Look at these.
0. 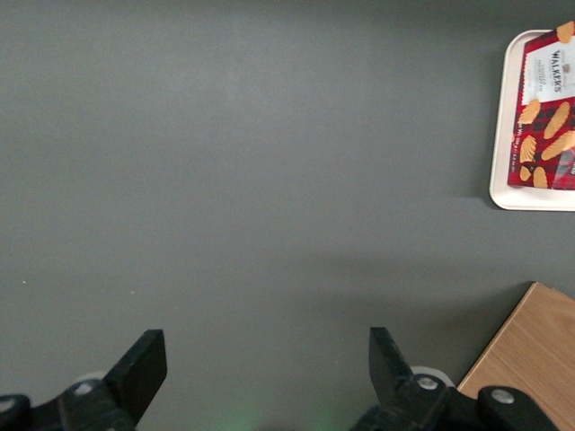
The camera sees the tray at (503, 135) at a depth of 54.1 centimeters.
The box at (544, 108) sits 48.3 centimeters from the camera.
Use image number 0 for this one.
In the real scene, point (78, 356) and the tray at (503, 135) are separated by 84.1 centimeters, point to point.
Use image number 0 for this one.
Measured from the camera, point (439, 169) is 55.6 centimeters away.
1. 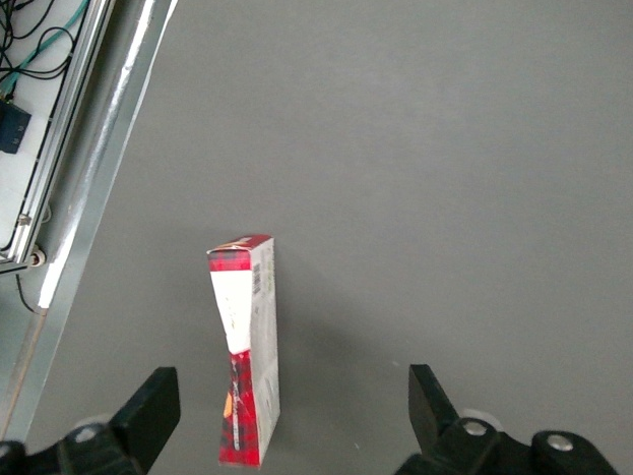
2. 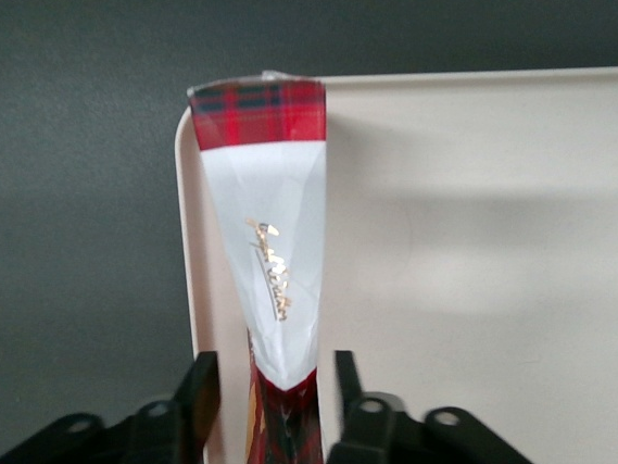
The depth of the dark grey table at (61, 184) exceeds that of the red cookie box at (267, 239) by 9.9 centimeters.
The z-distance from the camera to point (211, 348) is 24.1 centimeters.
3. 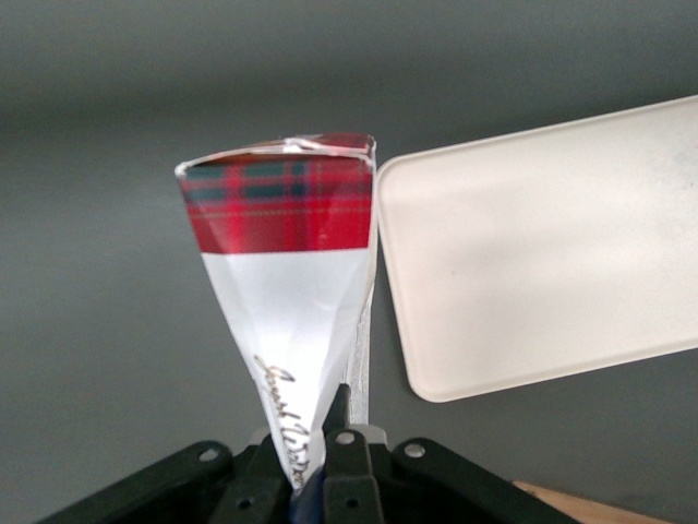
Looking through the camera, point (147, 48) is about 40.0 centimeters away.
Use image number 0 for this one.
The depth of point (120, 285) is 62.5 centimeters.
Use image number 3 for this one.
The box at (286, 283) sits 10.1 centimeters from the camera.
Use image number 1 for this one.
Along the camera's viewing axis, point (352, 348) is 45.5 centimeters out.
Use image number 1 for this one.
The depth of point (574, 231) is 40.9 centimeters.
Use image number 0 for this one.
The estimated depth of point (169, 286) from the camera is 62.0 centimeters.
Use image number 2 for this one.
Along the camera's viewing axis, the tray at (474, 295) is 23.8 centimeters out.
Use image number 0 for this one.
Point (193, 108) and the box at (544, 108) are 51.7 centimeters apart.
